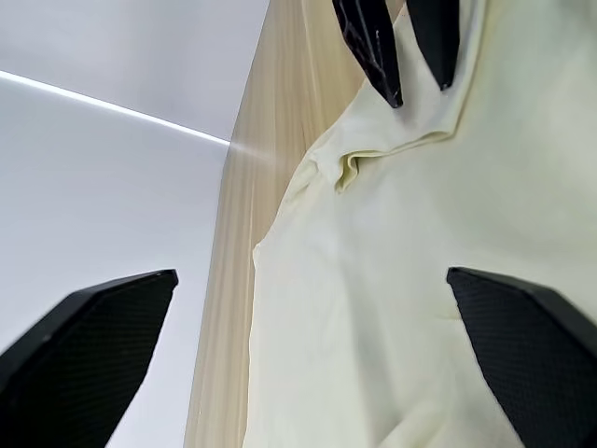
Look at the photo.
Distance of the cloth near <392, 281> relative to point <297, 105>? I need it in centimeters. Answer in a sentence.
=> A string stretched from point <297, 105> to the cloth near <392, 281> would measure 30.6 centimeters.
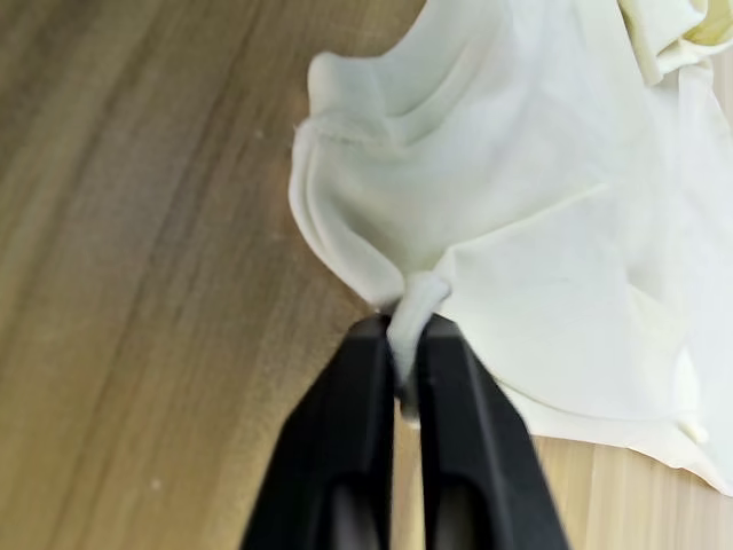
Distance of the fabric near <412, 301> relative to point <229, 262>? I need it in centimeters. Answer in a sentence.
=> A string stretched from point <229, 262> to the fabric near <412, 301> would measure 5.3 centimeters.
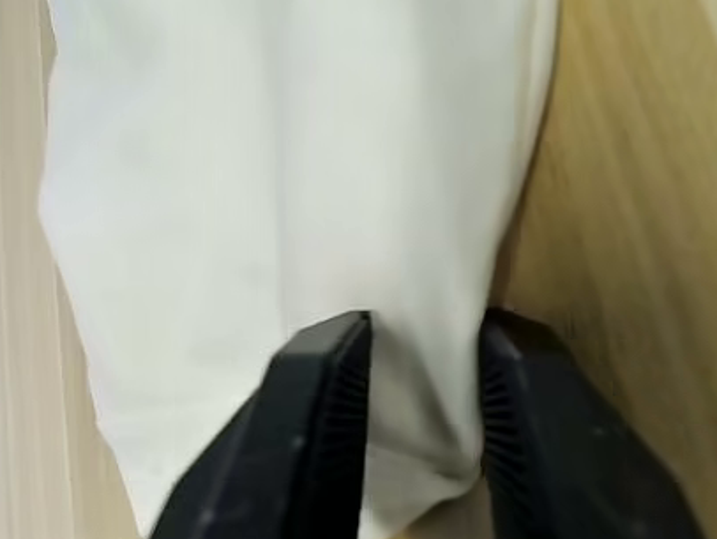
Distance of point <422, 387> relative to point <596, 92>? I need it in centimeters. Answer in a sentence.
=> A string stretched from point <596, 92> to point <422, 387> would measure 5.7 centimeters.
